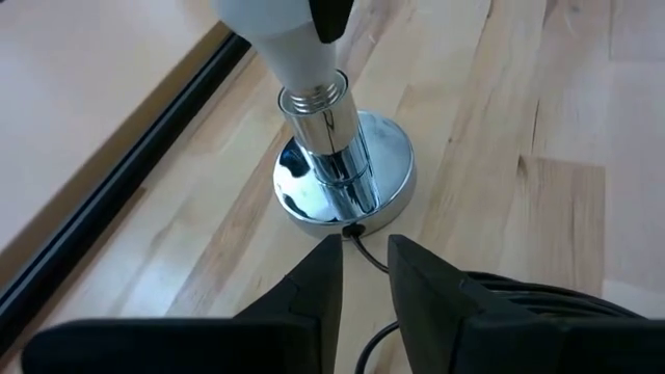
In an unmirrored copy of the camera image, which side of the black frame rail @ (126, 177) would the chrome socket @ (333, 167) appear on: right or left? right
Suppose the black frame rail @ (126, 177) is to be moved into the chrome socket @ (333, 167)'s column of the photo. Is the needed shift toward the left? no
